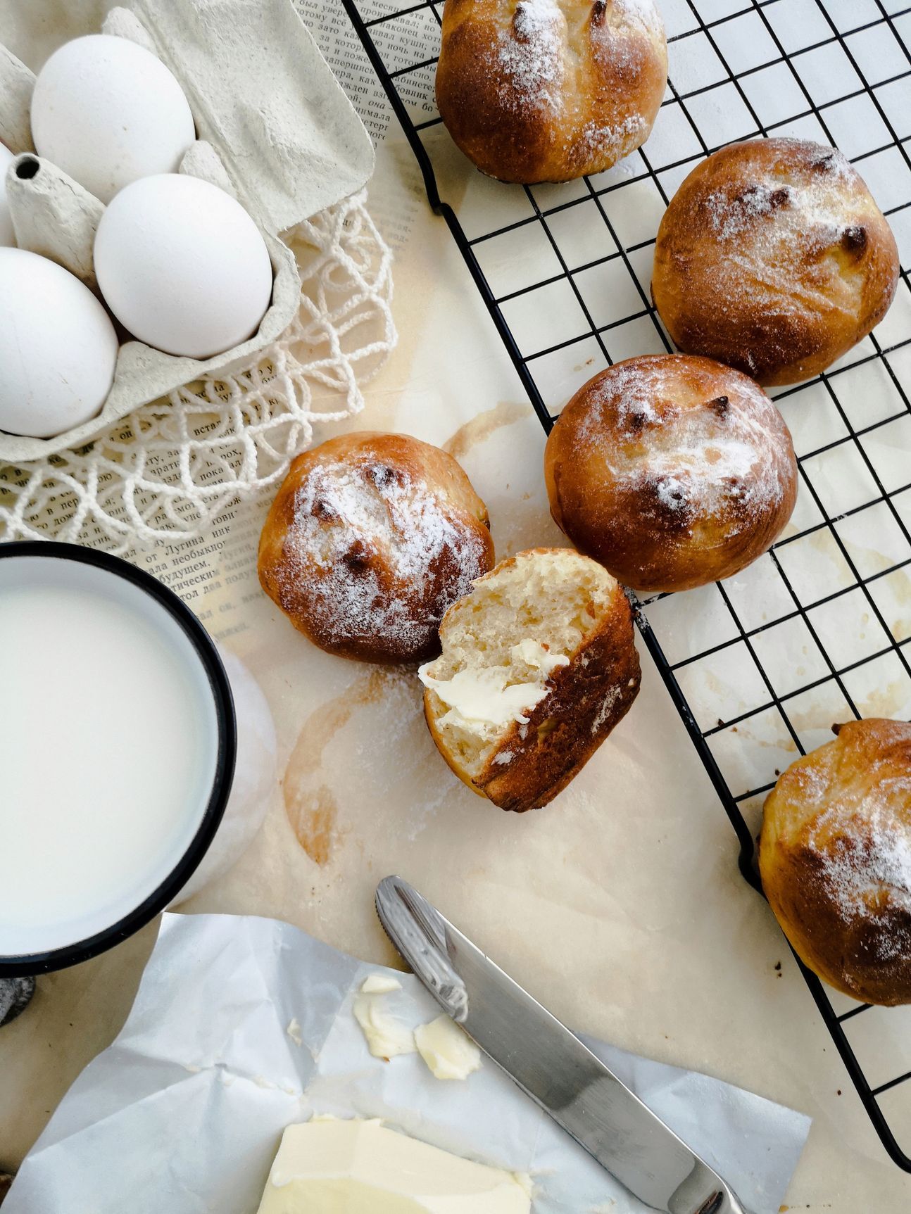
> gripper aperture needed for the white egg seen at (182, 266)? Reply in plain English.
The white egg seen at (182, 266) is approximately 4.2 cm in width.
